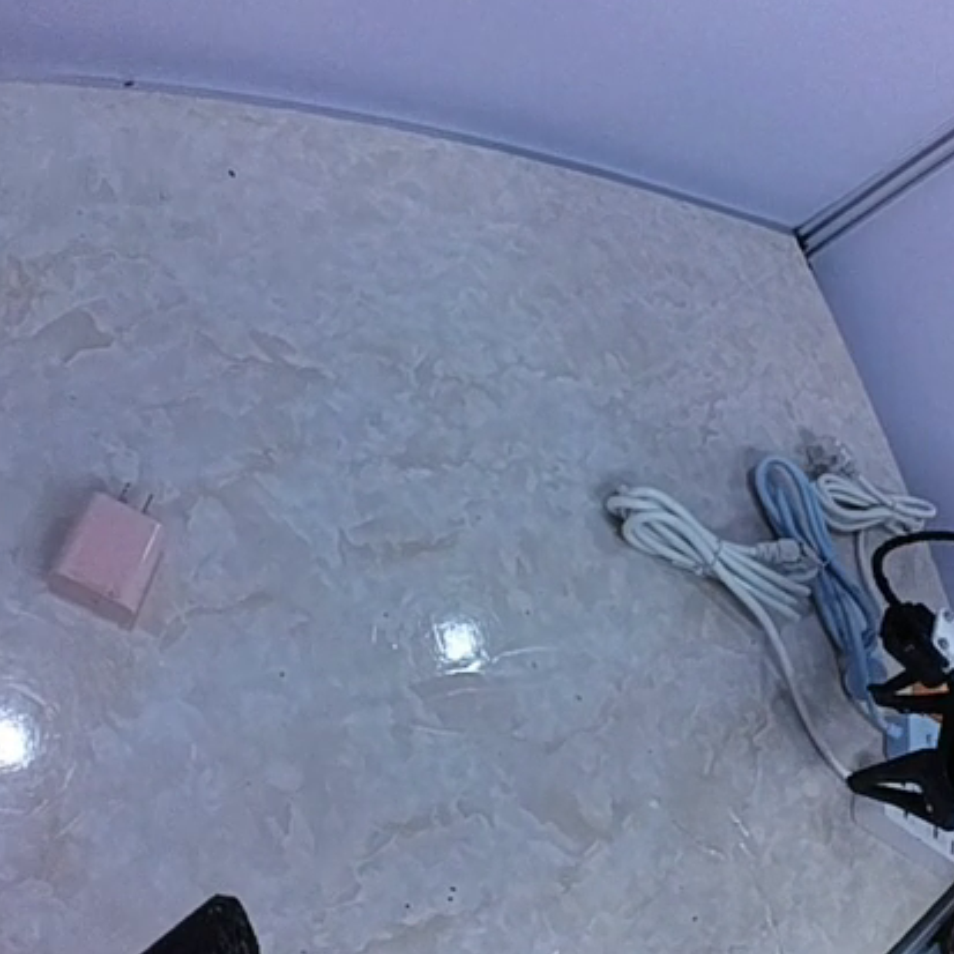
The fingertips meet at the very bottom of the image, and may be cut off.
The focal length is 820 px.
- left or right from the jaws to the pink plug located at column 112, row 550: left
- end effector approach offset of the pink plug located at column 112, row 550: 0.209 metres
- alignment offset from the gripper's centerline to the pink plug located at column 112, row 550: left 0.203 metres, down 0.051 metres
